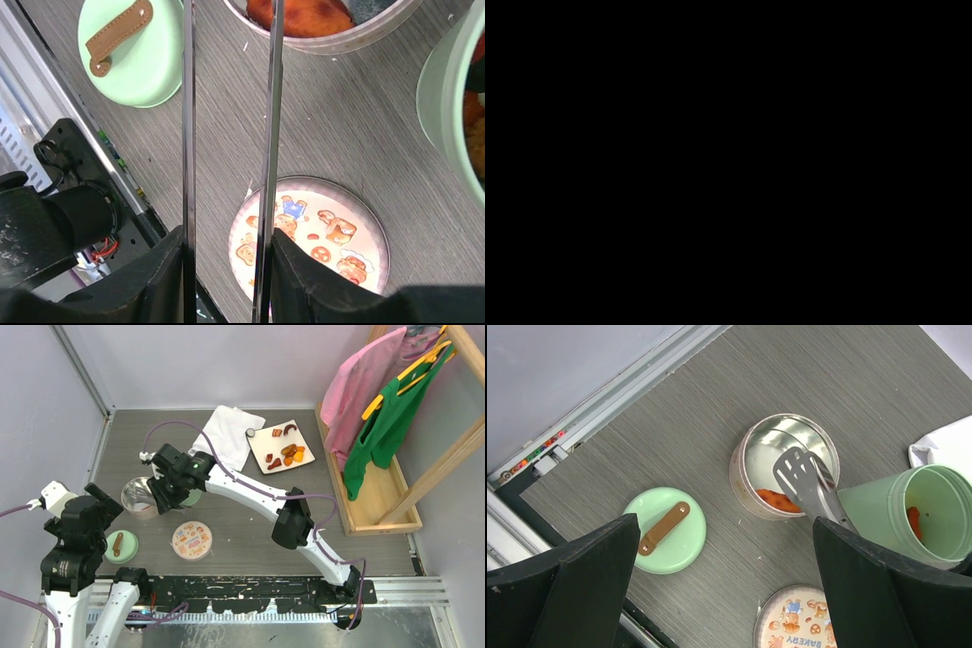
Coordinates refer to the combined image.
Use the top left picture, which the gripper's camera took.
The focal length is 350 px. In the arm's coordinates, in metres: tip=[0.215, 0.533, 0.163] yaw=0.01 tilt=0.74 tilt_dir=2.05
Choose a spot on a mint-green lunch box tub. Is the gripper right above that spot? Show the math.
Mint-green lunch box tub: at (449, 92)
Where the gripper would land: (298, 178)
Gap right in the picture ~ 0.076 m
Gap up in the picture ~ 0.057 m
Picture right, in the arm's axes = (cos(yaw), sin(yaw)) = (cos(0.01), sin(0.01)) = (1.000, 0.010)
Picture up, in the arm's axes = (-sin(yaw), cos(yaw)) = (-0.010, 1.000)
Move = gap right * picture right + gap up * picture up = 0.076 * (1.000, 0.010) + 0.057 * (-0.010, 1.000) = (0.075, 0.058) m
Target = tip + move = (0.215, 0.533) + (0.075, 0.058) = (0.290, 0.591) m
Distance to move = sqrt(0.075**2 + 0.058**2) = 0.095 m
Lined up (within 0.02 m)? 0.095 >= 0.02, so no
